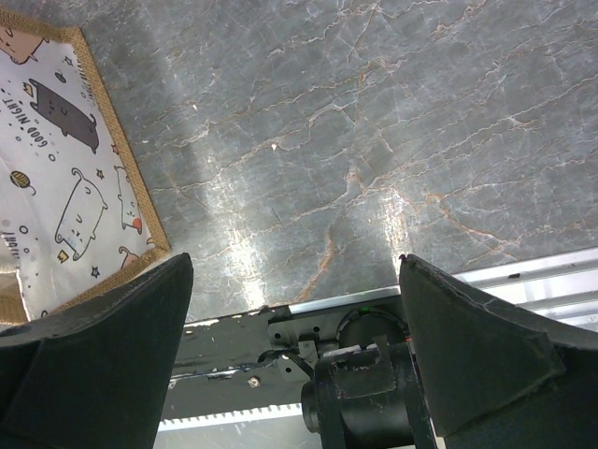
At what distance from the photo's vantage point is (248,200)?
0.34 meters

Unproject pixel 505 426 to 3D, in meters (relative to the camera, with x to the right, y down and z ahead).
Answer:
(0.042, 0.041, 0.074)

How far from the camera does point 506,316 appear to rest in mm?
82

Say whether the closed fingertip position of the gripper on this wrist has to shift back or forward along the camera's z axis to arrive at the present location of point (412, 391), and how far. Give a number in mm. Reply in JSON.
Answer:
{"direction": "forward", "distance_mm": 66}

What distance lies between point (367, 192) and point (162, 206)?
0.647ft

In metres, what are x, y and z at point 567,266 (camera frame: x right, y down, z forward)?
(0.237, 0.036, 0.318)

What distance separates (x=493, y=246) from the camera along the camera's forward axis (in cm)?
32.2

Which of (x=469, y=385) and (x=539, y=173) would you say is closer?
(x=469, y=385)

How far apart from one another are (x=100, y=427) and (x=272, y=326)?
285 millimetres

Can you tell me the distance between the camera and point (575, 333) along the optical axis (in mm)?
70

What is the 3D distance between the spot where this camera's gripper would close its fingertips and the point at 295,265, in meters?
0.20

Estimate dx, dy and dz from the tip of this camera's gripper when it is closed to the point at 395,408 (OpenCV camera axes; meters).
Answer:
(0.059, 0.091, 0.065)

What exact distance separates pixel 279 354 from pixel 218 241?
129mm

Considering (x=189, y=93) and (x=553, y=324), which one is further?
(x=189, y=93)

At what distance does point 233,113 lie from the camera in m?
0.32

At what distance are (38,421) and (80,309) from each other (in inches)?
1.16

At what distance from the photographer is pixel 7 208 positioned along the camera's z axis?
0.21 meters

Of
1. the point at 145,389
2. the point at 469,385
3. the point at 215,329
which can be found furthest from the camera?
the point at 215,329

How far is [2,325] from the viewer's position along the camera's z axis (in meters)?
0.23

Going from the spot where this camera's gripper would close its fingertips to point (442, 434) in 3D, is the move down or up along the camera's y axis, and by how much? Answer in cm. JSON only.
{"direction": "down", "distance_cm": 4.3}

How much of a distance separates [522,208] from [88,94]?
1.294ft

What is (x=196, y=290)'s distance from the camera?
0.37 metres

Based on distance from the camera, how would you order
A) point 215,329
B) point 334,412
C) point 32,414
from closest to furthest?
point 32,414 < point 334,412 < point 215,329

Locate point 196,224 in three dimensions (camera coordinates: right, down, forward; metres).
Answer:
(-0.099, -0.001, 0.355)

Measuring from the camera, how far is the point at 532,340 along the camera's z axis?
64 millimetres

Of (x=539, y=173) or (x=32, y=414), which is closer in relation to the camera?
(x=32, y=414)

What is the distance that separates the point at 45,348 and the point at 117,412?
0.112 ft
